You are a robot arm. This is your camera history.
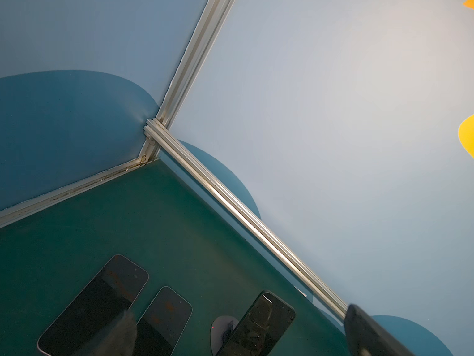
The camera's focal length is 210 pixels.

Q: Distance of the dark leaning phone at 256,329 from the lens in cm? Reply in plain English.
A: Looks like 31.8 cm.
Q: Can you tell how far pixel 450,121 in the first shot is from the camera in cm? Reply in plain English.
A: Roughly 39.2 cm.
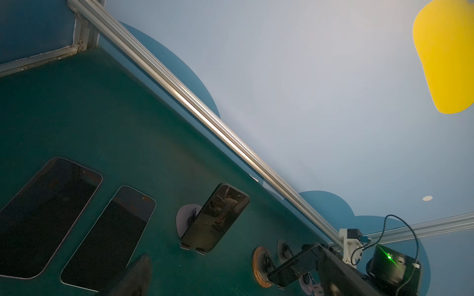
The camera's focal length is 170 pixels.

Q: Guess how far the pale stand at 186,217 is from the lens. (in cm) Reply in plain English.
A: About 36.4 cm.
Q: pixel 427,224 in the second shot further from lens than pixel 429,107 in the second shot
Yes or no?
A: Yes
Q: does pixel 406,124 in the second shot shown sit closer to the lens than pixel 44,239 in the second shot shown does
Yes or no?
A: No
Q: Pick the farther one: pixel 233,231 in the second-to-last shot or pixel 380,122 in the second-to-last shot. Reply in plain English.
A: I'd go with pixel 233,231 in the second-to-last shot.
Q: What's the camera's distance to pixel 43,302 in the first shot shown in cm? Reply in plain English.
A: Approximately 26.6 cm.
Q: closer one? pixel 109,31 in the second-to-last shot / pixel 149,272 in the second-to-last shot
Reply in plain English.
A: Pixel 109,31 in the second-to-last shot is nearer.
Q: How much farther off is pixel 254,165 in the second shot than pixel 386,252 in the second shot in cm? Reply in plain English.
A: The gap is 20.4 cm.
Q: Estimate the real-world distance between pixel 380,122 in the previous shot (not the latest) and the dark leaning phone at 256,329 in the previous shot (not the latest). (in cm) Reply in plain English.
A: approx 43.5 cm
